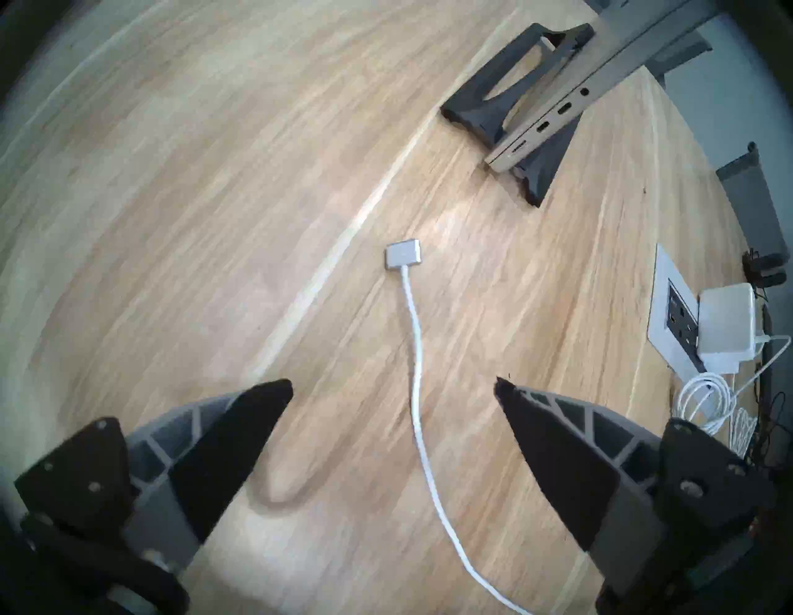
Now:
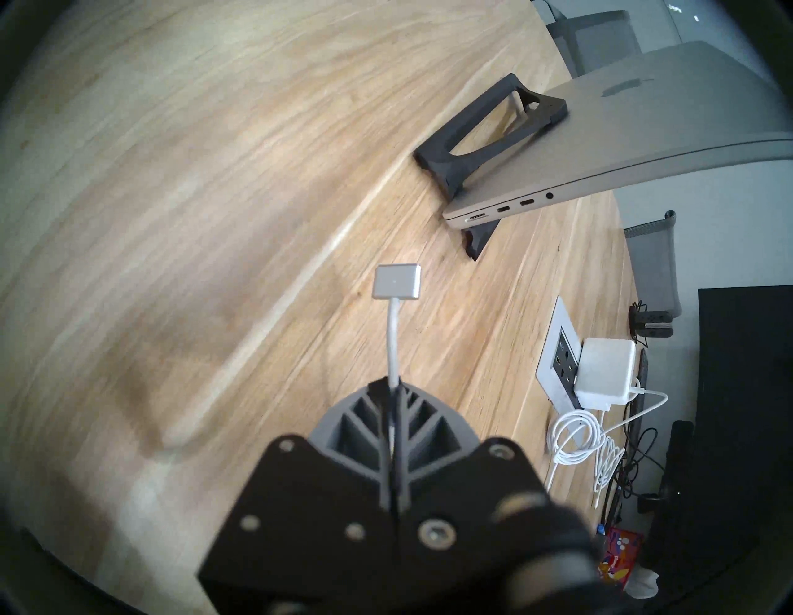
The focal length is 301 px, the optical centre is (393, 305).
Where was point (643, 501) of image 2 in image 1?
[773, 472]
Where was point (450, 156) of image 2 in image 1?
[481, 102]
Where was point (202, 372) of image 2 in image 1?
[252, 341]
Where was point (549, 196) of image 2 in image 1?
[585, 92]
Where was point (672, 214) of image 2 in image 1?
[753, 145]
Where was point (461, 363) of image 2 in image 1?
[545, 324]
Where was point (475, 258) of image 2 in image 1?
[538, 205]
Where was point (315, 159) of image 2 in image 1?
[338, 134]
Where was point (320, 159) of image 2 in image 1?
[343, 133]
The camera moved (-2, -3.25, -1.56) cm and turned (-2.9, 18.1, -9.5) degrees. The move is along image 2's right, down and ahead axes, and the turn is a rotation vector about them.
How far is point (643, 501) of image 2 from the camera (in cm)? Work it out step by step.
Match in image 1: (773, 472)
Lens distortion: too large to triangulate
Depth by eye ~ 76.1 cm
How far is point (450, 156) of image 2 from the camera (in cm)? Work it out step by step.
Match in image 1: (481, 102)
Lens distortion: too large to triangulate
Depth by eye ~ 20.6 cm
